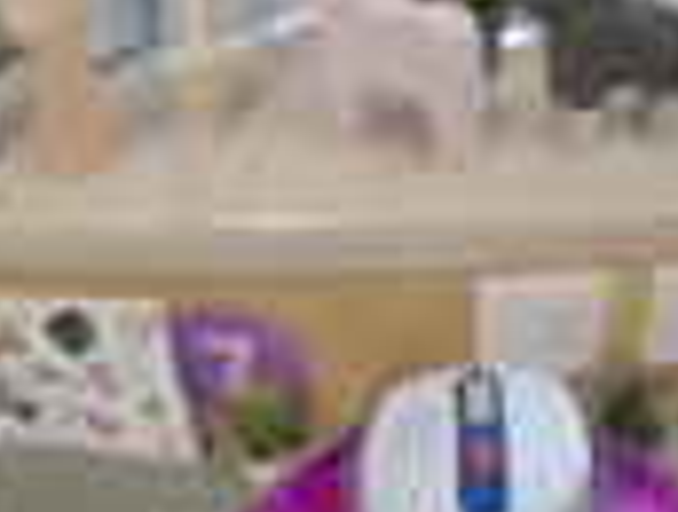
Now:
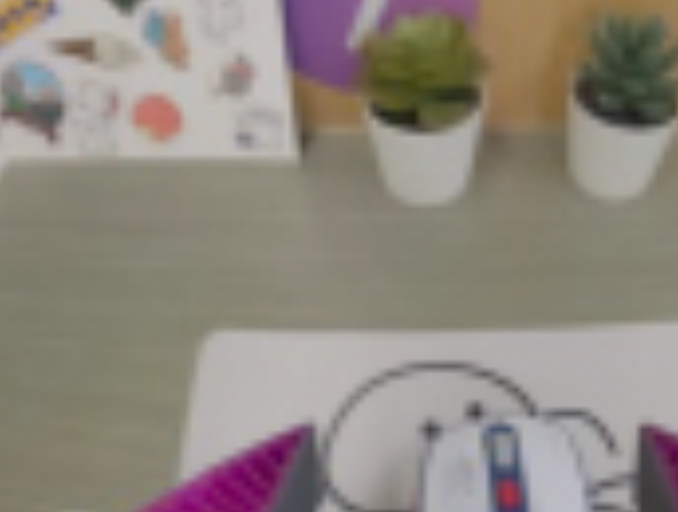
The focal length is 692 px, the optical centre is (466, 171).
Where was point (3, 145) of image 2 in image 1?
out of view
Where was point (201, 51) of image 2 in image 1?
[126, 388]
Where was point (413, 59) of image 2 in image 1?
[259, 414]
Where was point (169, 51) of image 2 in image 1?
[105, 385]
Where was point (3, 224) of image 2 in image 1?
[0, 483]
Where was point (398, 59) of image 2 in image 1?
[248, 414]
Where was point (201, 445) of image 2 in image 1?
out of view
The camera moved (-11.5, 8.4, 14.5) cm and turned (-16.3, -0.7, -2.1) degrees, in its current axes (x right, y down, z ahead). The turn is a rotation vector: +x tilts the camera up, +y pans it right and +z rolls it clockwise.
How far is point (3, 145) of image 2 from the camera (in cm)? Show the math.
In image 1: out of view, so can't triangulate
Depth by eye ≈ 38.1 cm
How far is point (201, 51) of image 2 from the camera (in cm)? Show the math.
In image 1: (126, 388)
Lens distortion: too large to triangulate
Depth by eye ≈ 34.9 cm
